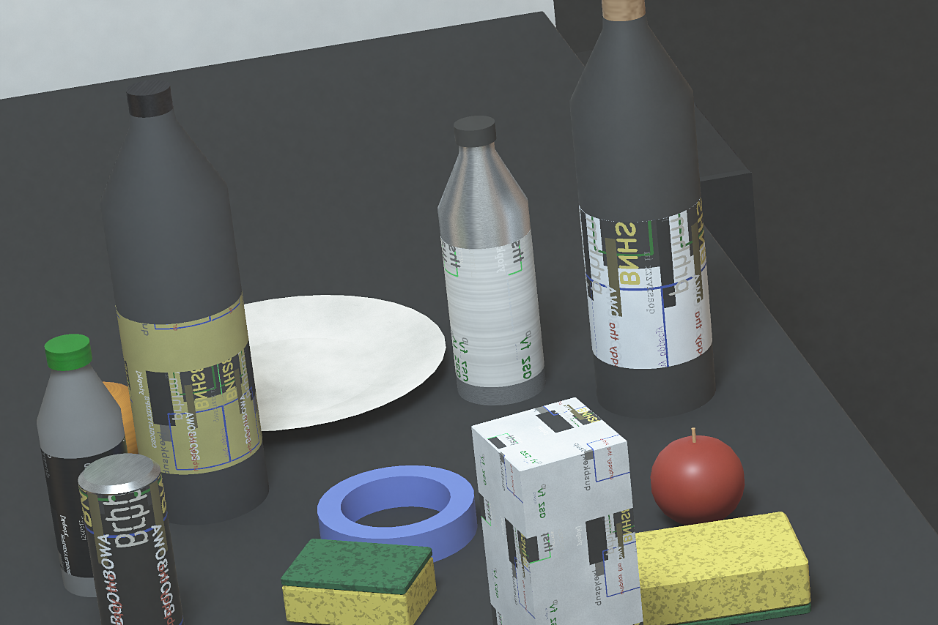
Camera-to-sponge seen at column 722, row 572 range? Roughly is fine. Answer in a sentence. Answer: The depth of the sponge seen at column 722, row 572 is 2.1 m.
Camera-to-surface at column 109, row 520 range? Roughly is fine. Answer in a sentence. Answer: The depth of the surface at column 109, row 520 is 2.1 m.
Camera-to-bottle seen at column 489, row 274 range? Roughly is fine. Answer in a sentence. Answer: The depth of the bottle seen at column 489, row 274 is 2.4 m.
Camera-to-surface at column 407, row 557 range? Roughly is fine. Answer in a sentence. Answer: The depth of the surface at column 407, row 557 is 2.2 m.
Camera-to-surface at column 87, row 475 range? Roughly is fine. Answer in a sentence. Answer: The depth of the surface at column 87, row 475 is 2.1 m.
